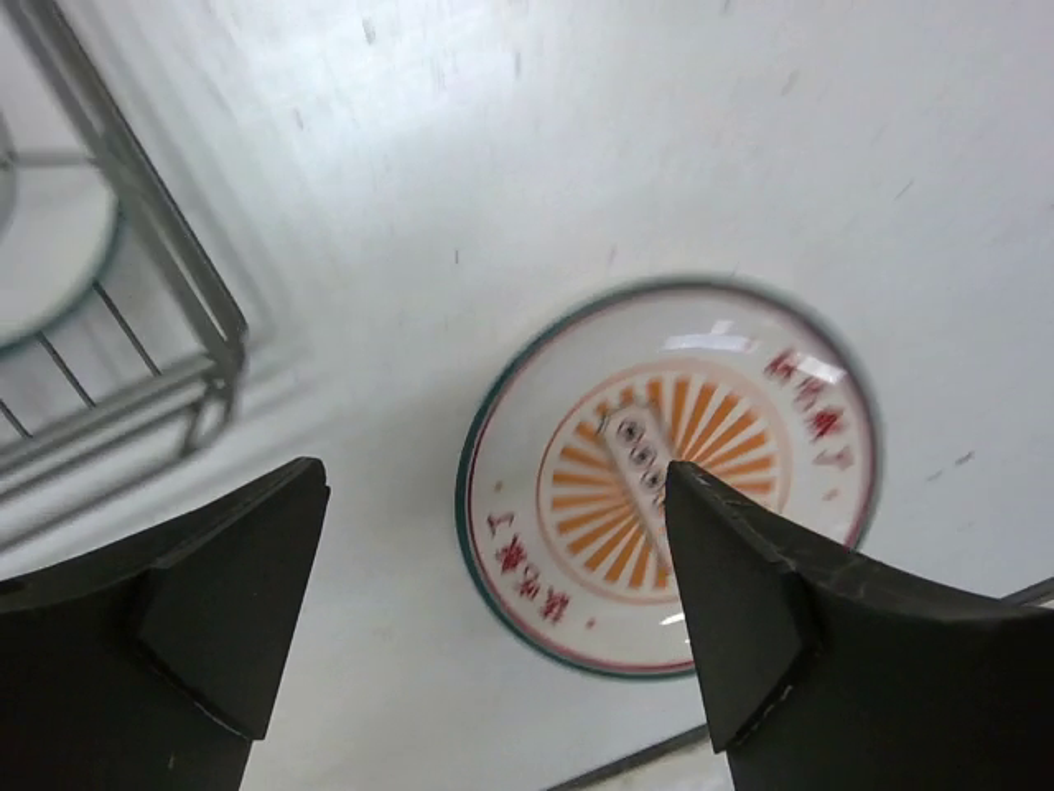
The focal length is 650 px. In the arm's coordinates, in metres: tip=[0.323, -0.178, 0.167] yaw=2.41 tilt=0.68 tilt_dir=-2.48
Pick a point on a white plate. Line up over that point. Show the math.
White plate: at (56, 234)
Going straight down, the gripper lands at: (460, 369)
Error right in the image ≈ -0.160 m
Error up in the image ≈ 0.058 m
Image right, in the arm's axes = (cos(yaw), sin(yaw)) = (cos(2.41), sin(2.41)) = (-0.744, 0.668)
Image up, in the arm's axes = (-sin(yaw), cos(yaw)) = (-0.668, -0.744)
Move = error right × image right + error up × image up = -0.160 × (-0.744, 0.668) + 0.058 × (-0.668, -0.744) = (0.080, -0.150) m
New position = tip + move = (0.323, -0.178) + (0.080, -0.150) = (0.403, -0.328) m
Distance to move = √(0.080² + (-0.150)²) = 0.170 m
Already lined up (within 0.02 m)? 0.170 ≥ 0.02, so no
